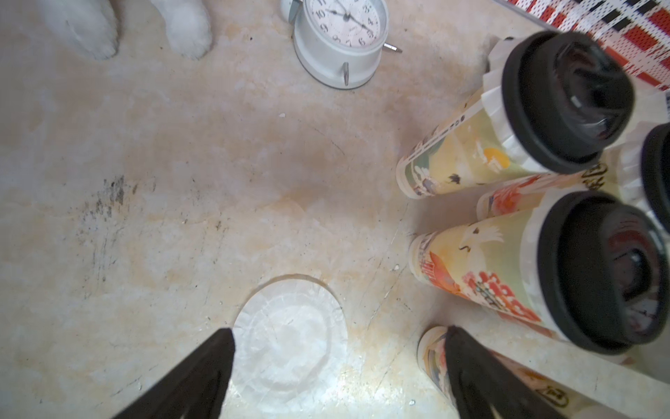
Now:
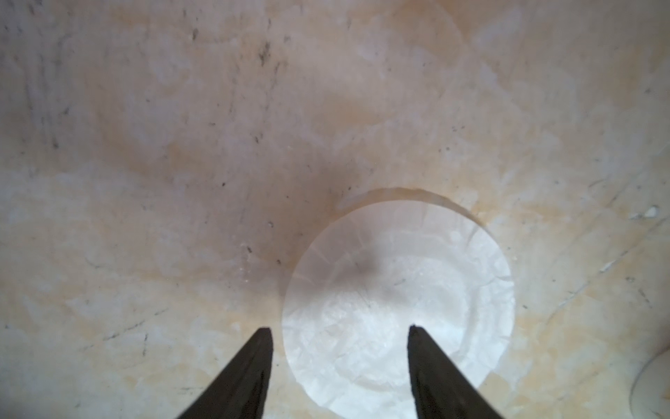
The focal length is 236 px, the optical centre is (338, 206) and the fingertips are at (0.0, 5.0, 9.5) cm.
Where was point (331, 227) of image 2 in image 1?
[252, 298]
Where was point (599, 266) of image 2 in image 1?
[383, 295]
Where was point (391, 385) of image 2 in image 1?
[293, 384]
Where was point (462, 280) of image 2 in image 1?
[321, 314]
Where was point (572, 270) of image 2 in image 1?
[371, 300]
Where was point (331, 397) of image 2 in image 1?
[258, 400]
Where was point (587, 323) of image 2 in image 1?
[386, 326]
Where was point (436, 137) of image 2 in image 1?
[298, 249]
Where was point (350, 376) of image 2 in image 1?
[268, 384]
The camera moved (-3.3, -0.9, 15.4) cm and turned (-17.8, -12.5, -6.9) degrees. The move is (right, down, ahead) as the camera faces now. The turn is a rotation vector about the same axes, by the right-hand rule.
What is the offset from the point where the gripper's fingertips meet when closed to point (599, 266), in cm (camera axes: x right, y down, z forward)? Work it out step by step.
Same point in image 1: (383, 295)
Lens distortion: small
Corrected for the turn = (383, 295) rotated by (17.8, 12.5, 6.9) degrees = (428, 228)
Disparity in x = 428 - 599 = -171 px
Pixels from centre = 428 - 338 = 90 px
Depth = (focal length · move right - pixels from centre · move ahead) / disparity = (236 · (-3.3) - 90 · 15.4) / (-171) = (-778.8 - 1386) / (-171) = -2164.8 / (-171) = 12.7 cm
Right of the camera ≈ 14.1 cm
Down from the camera ≈ 3.0 cm
Offset = (right, down, depth) - fingertips = (14.1, 3.0, 12.7) - (0.0, 5.0, 9.5) = (14.1, -2.0, 3.2) cm
Would the fingertips close on that exact spot? no
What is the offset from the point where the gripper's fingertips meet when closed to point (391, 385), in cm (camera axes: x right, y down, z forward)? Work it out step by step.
Same point in image 1: (293, 384)
Lens distortion: small
Corrected for the turn = (293, 384) rotated by (17.8, 12.5, 6.9) degrees = (335, 283)
Disparity in y = 283 - 385 = -102 px
Pixels from centre = 283 - 206 = 77 px
Depth = (focal length · move down - pixels from centre · move ahead) / disparity = (236 · (-0.9) - 77 · 15.4) / (-102) = (-212.4 - 1185.8) / (-102) = -1398.2 / (-102) = 13.7 cm
Right of the camera ≈ 3.1 cm
Down from the camera ≈ 9.7 cm
Offset = (right, down, depth) - fingertips = (3.1, 9.7, 13.7) - (0.0, 5.0, 9.5) = (3.1, 4.7, 4.2) cm
Would the fingertips close on that exact spot? no
